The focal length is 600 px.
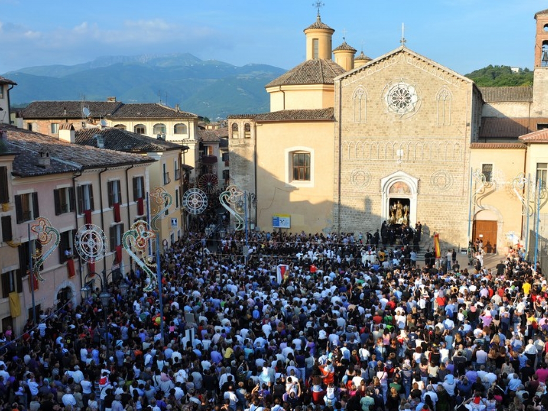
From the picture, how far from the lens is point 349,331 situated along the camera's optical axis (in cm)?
1694

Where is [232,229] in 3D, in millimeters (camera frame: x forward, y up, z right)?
(40549, -1591, -2782)

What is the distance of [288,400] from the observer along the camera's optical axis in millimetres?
12577

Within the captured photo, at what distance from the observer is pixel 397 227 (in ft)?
116

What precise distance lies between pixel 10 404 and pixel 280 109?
32.4m

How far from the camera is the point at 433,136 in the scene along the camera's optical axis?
35.4m

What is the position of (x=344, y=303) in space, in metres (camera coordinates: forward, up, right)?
(19.74, -3.22, 2.32)

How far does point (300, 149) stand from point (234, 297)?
1909 cm

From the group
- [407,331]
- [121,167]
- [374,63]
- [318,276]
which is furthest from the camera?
[374,63]

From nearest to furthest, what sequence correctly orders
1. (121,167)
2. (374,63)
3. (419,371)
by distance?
(419,371) → (121,167) → (374,63)

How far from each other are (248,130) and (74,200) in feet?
55.9

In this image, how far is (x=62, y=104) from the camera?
6025 cm

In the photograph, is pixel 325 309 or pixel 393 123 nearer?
pixel 325 309

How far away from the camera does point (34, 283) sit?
73.5 feet

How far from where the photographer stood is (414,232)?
34.6 meters

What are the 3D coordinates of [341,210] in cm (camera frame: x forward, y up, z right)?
(3774, -35, 424)

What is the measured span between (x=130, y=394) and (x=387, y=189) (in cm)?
2633

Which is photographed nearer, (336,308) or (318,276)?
(336,308)

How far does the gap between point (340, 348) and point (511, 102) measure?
3818cm

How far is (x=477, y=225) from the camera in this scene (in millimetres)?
34634

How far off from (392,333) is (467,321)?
105 inches

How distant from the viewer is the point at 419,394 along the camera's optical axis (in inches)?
477
